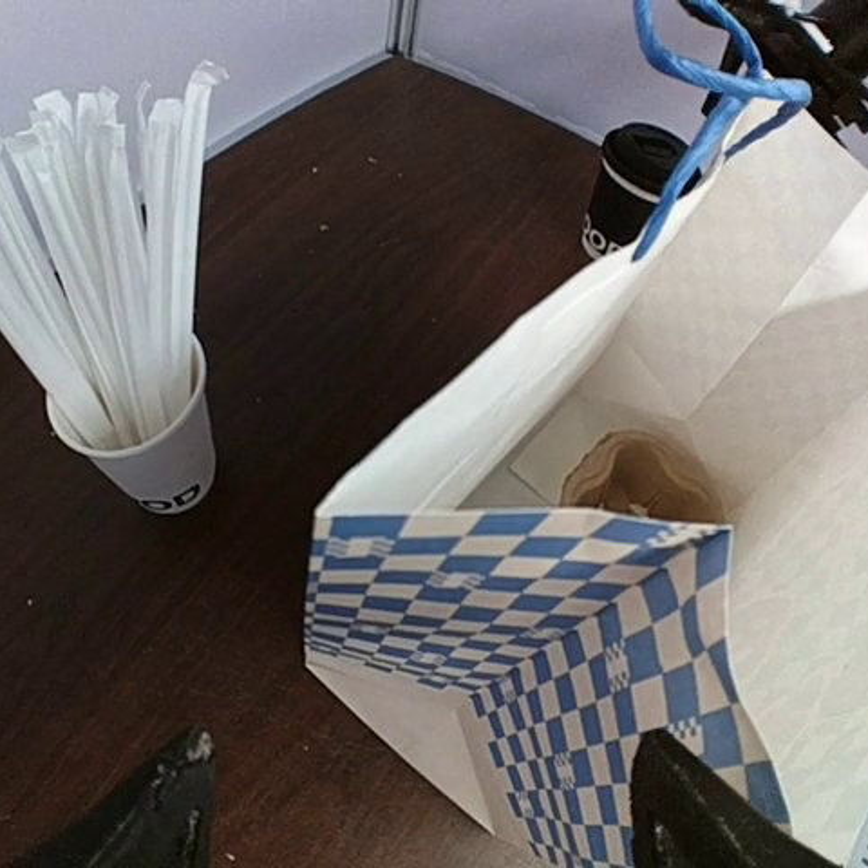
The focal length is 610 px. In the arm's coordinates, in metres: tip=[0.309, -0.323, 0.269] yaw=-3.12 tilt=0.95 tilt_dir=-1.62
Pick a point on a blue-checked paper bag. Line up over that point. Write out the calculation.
Blue-checked paper bag: pixel (509, 633)
Going straight down, the gripper lands at: (379, 767)
Gap right in the picture ~ 0.030 m
Gap up in the picture ~ 0.038 m
Picture right, in the arm's axes = (cos(yaw), sin(yaw)) = (cos(-3.12), sin(-3.12)) = (-1.000, -0.022)
Picture up, in the arm's axes = (-sin(yaw), cos(yaw)) = (0.022, -1.000)
Move = gap right * picture right + gap up * picture up = 0.030 * (-1.000, -0.022) + 0.038 * (0.022, -1.000) = (-0.029, -0.039) m
Target = tip + move = (0.309, -0.323) + (-0.029, -0.039) = (0.280, -0.362) m
Length of the move = sqrt((-0.029)**2 + (-0.039)**2) = 0.049 m
Already lined up (within 0.02 m)? 0.049 >= 0.02, so no
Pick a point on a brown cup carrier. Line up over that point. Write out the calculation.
Brown cup carrier: pixel (633, 474)
Going straight down, the gripper lands at: (379, 767)
Gap right in the picture ~ 0.162 m
Gap up in the picture ~ 0.181 m
Picture right, in the arm's axes = (cos(yaw), sin(yaw)) = (cos(-3.12), sin(-3.12)) = (-1.000, -0.022)
Picture up, in the arm's axes = (-sin(yaw), cos(yaw)) = (0.022, -1.000)
Move = gap right * picture right + gap up * picture up = 0.162 * (-1.000, -0.022) + 0.181 * (0.022, -1.000) = (-0.158, -0.185) m
Target = tip + move = (0.309, -0.323) + (-0.158, -0.185) = (0.151, -0.508) m
Length of the move = sqrt((-0.158)**2 + (-0.185)**2) = 0.243 m
Already lined up (within 0.02 m)? 0.243 >= 0.02, so no
